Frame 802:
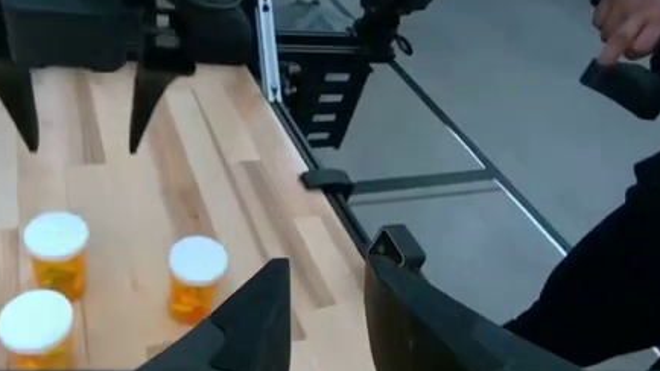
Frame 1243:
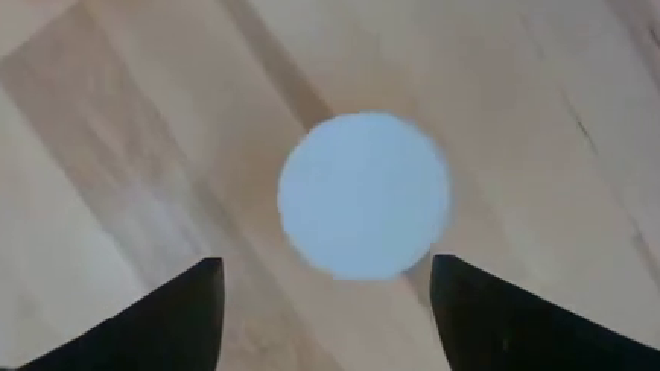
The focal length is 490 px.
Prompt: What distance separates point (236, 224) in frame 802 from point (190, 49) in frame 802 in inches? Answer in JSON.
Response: {"estimate_in": 10.5}

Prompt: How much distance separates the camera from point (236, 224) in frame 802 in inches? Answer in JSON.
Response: {"estimate_in": 20.0}

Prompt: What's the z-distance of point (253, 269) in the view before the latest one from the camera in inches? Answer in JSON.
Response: {"estimate_in": 18.5}

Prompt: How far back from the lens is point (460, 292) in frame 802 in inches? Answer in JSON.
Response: {"estimate_in": 67.5}

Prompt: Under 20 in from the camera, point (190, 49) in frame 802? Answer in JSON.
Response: {"estimate": true}

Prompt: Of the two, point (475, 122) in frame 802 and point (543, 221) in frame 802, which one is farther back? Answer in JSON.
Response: {"estimate": "point (475, 122) in frame 802"}

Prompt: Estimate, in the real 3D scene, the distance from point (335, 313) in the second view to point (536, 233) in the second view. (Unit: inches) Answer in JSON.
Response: {"estimate_in": 3.4}

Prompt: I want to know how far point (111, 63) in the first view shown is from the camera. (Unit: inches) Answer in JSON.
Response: {"estimate_in": 8.6}

